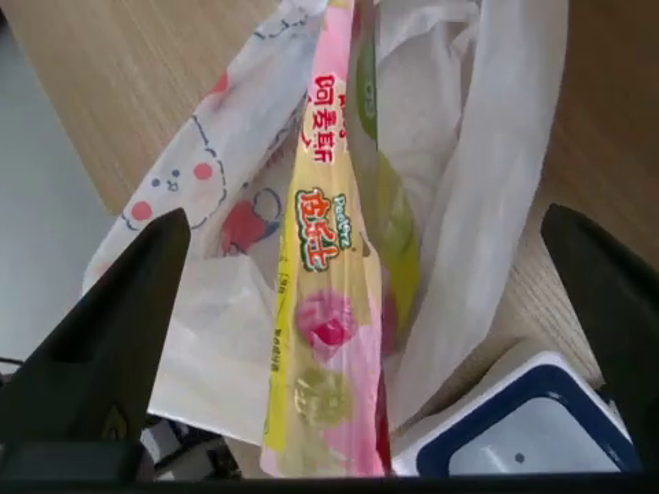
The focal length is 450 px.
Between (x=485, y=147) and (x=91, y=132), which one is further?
(x=91, y=132)

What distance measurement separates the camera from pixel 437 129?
0.29 m

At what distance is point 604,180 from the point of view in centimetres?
26.9

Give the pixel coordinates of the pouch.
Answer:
(323,275)

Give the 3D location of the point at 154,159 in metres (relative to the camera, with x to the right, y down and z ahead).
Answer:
(-0.140, -0.070, 0.357)

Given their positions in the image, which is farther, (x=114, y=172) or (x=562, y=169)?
(x=114, y=172)

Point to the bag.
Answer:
(481,124)

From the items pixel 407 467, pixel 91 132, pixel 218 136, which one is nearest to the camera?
pixel 407 467

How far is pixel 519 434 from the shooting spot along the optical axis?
200mm

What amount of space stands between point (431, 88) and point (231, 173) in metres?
0.14

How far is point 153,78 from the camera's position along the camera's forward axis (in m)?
0.37

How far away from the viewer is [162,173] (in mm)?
276

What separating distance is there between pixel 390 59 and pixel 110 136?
237 mm

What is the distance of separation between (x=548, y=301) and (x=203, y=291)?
21.1 cm

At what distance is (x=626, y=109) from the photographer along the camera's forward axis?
27.2cm

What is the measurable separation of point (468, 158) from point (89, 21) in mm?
371

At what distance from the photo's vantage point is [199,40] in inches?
14.36

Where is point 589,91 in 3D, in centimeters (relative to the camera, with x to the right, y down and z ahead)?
(16.3, -9.8, 27.9)

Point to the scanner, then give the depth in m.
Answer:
(522, 432), 0.199 m

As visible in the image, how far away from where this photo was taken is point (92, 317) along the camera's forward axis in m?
0.08
